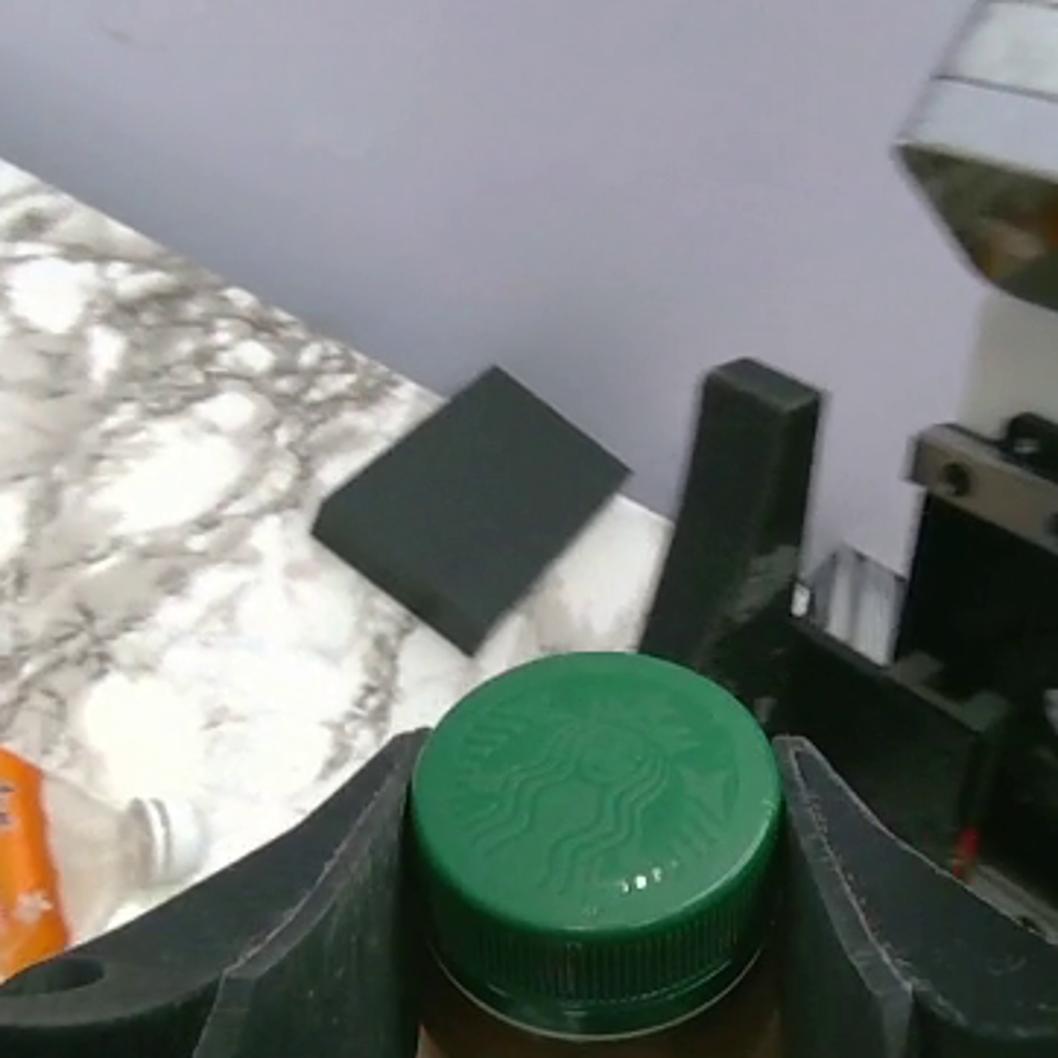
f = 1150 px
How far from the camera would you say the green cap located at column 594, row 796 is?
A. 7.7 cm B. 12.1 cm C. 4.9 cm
B.

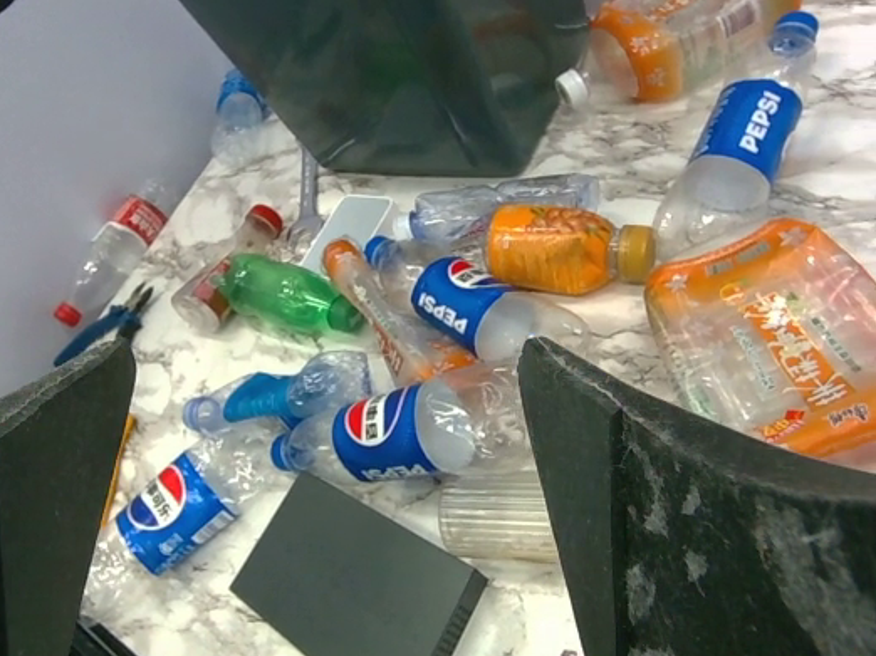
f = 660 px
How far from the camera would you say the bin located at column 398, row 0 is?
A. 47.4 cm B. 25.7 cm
A.

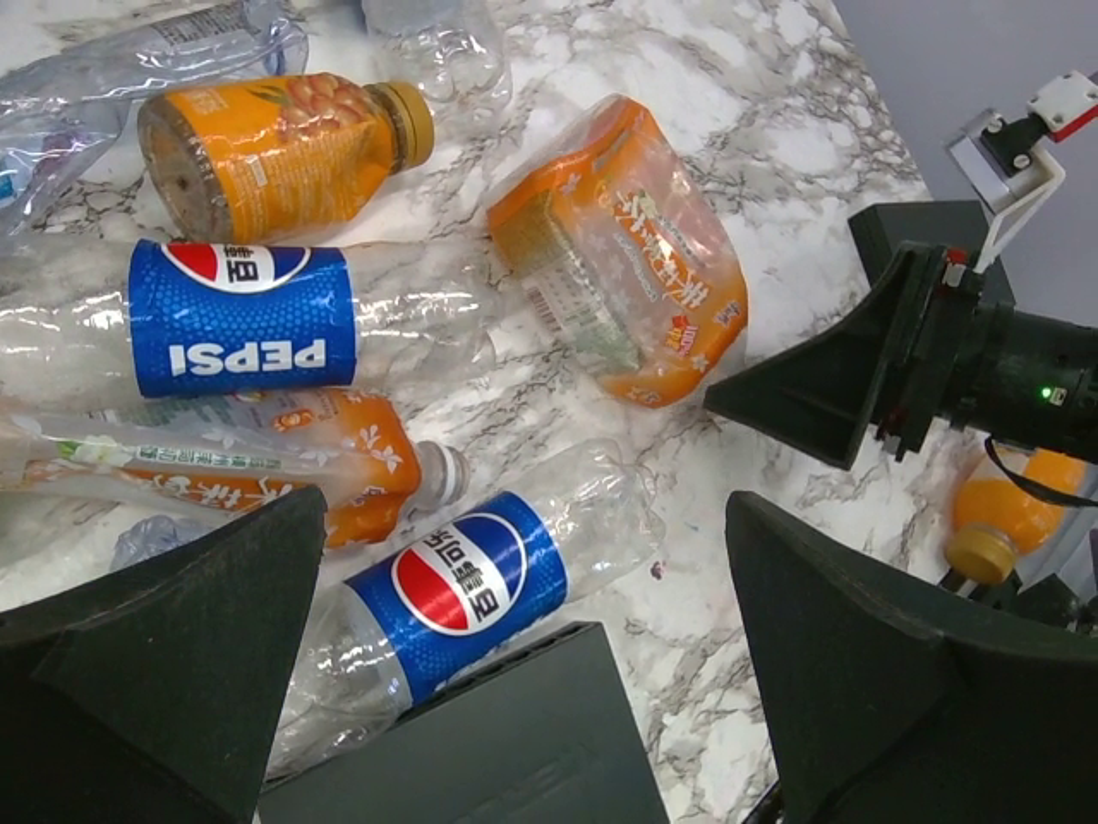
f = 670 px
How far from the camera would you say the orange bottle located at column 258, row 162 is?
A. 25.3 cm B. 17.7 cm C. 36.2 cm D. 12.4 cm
A.

